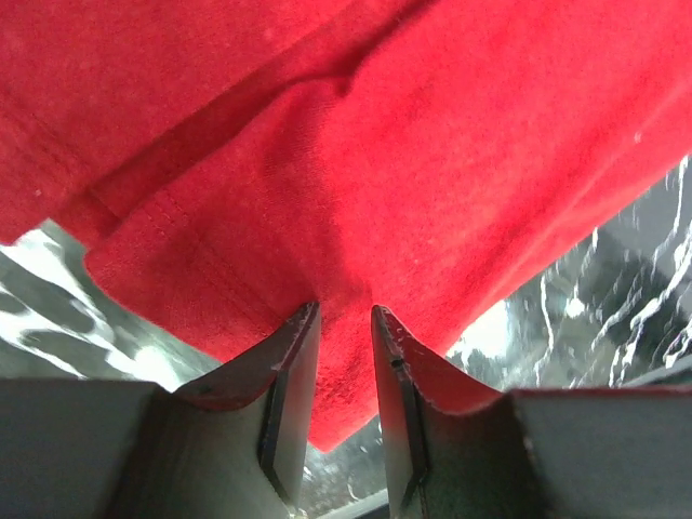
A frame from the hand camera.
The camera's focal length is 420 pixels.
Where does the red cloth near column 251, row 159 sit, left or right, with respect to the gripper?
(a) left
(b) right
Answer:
a
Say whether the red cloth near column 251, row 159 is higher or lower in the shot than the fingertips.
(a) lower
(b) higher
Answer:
b
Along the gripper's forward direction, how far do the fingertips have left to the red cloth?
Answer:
1.1 cm.
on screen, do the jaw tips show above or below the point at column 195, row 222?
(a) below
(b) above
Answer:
a
